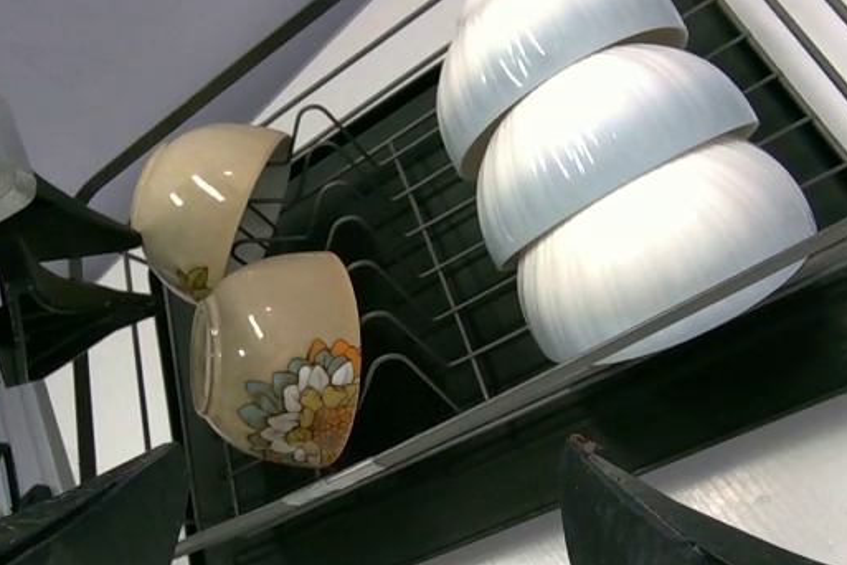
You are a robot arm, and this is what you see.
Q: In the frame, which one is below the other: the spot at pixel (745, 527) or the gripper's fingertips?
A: the spot at pixel (745, 527)
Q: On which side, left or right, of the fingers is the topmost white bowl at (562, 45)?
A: right
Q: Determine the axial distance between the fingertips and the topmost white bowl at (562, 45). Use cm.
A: 18.5 cm
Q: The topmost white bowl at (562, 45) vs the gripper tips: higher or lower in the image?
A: higher
